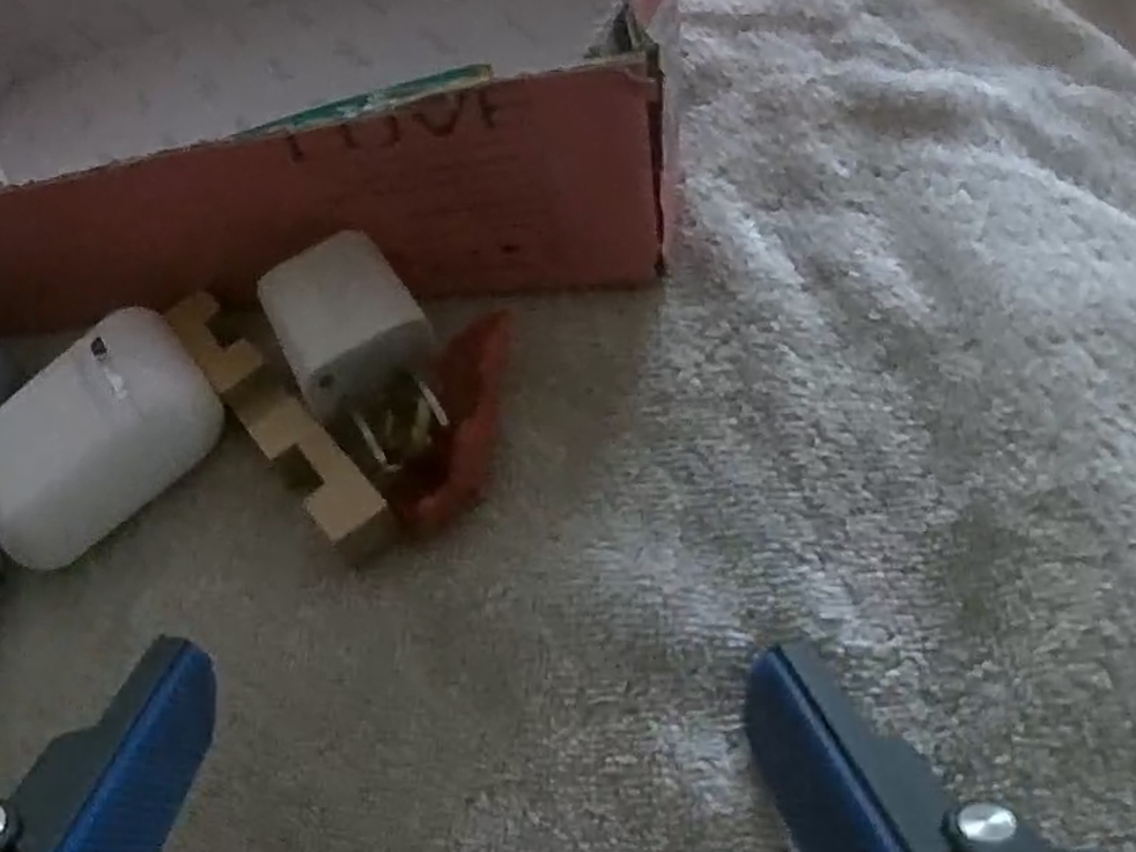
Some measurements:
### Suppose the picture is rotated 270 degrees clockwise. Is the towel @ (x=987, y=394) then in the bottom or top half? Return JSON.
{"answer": "top"}

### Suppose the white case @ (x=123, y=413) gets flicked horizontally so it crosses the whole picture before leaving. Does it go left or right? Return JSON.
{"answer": "right"}

